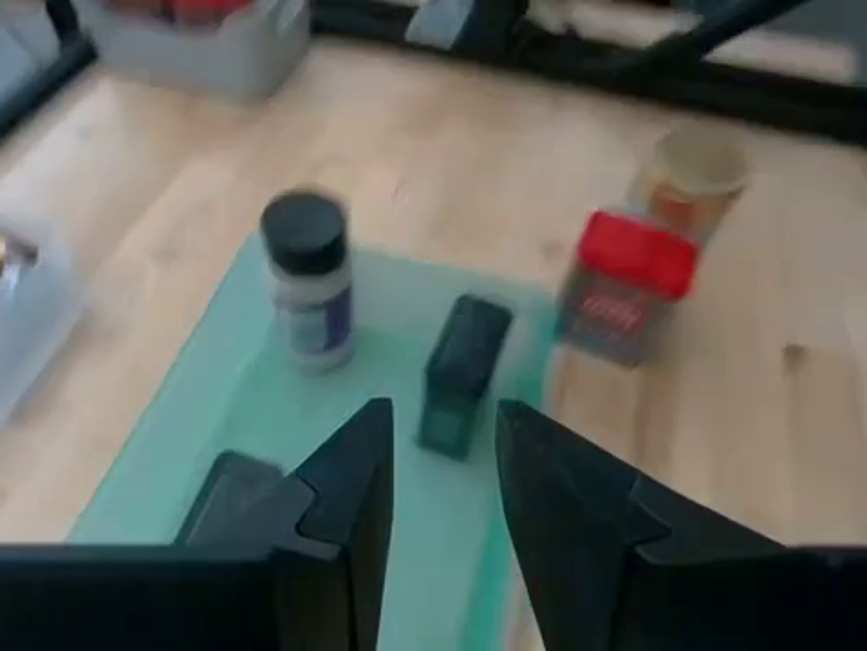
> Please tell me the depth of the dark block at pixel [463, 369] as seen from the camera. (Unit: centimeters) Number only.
28.2
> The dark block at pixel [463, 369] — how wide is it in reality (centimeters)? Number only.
3.1
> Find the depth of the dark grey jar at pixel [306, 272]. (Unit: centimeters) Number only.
29.6
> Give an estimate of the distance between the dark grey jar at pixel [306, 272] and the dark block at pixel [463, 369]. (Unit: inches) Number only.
3.6
